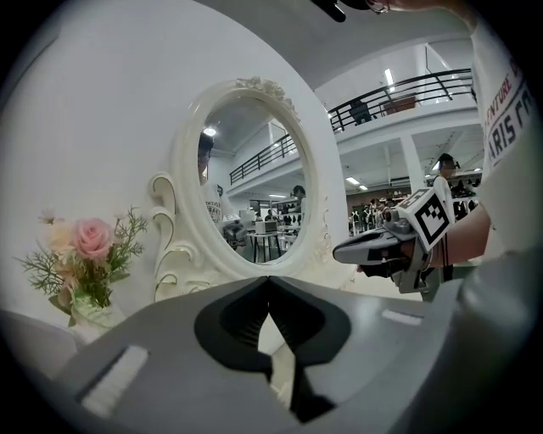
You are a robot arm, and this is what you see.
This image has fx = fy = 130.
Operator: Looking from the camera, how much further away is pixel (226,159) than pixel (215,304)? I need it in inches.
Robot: 10 inches.
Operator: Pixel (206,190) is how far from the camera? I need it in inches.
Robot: 10 inches.
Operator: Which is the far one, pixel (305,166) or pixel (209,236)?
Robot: Pixel (305,166).
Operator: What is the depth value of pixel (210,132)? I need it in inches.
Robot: 11 inches.
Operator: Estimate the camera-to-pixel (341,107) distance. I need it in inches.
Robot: 101 inches.
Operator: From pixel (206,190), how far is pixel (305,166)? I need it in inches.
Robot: 18 inches.
